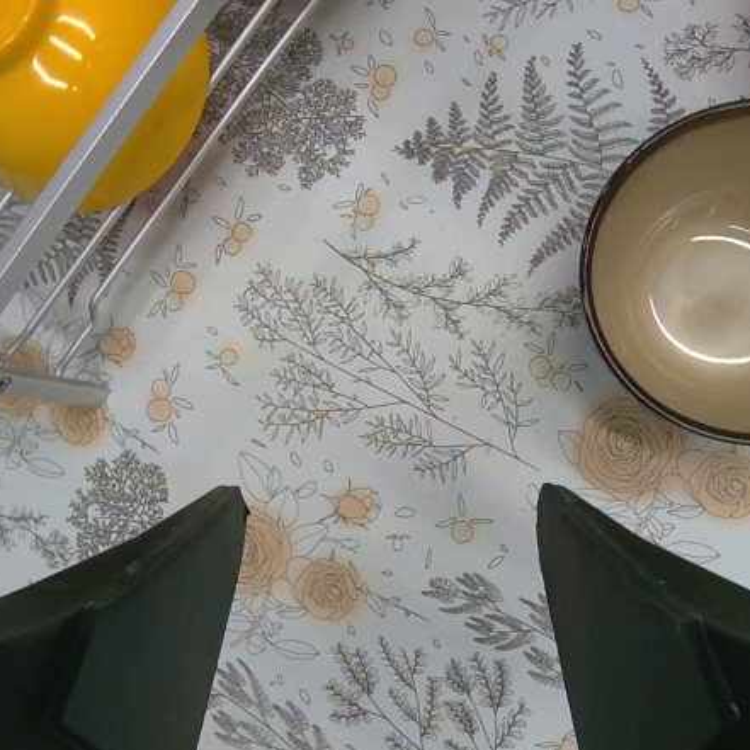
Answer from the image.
Operator: Q: how far are the fingertips from the yellow bowl at pixel (17, 72)?
Options: 32 centimeters | 52 centimeters | 20 centimeters
Robot: 20 centimeters
